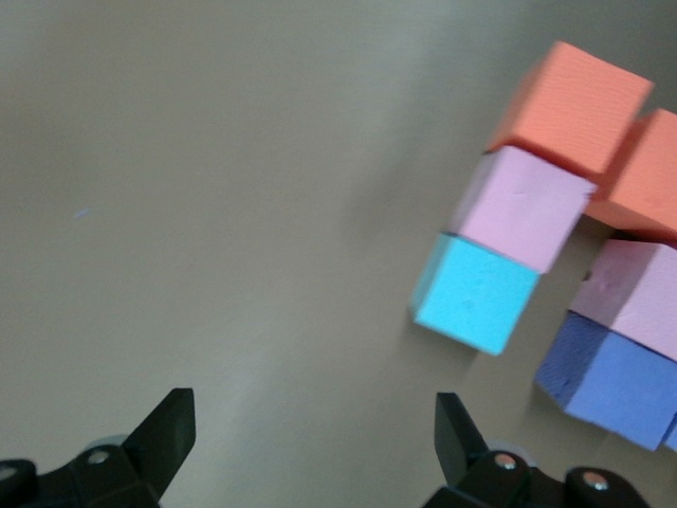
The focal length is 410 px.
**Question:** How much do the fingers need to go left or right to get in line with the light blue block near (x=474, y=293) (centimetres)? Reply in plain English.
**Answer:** Around 9.5 centimeters to the right.

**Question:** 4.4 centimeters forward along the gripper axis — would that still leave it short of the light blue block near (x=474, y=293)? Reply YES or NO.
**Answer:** YES

